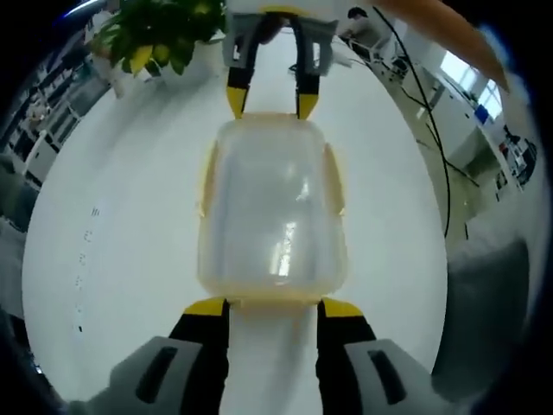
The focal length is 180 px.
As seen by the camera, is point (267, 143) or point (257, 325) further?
point (267, 143)

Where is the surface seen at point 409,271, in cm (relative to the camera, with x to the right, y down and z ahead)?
(18.1, 7.6, 18.3)

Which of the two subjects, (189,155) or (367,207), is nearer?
(367,207)

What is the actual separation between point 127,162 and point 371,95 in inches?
22.90

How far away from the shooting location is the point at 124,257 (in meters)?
0.178

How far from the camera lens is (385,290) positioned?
0.175 m

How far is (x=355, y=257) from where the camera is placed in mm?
191

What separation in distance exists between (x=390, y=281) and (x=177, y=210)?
28.1cm

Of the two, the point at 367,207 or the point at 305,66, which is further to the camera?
the point at 367,207

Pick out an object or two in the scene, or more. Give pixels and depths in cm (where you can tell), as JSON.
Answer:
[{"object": "white table", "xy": [130, 225], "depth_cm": 19.6}, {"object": "grey padded chair", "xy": [492, 285]}, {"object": "clear plastic food container", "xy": [272, 216]}, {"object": "black cable", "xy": [440, 147]}]

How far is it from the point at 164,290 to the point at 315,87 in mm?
270

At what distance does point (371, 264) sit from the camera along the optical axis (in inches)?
7.38

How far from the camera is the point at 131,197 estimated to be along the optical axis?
212 millimetres

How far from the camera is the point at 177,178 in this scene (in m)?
0.225

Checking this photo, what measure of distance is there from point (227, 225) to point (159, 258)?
9.8cm

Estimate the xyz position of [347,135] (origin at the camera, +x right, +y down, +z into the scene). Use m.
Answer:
(0.128, -0.136, 0.271)

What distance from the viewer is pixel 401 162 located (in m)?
0.256

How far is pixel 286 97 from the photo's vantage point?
310mm
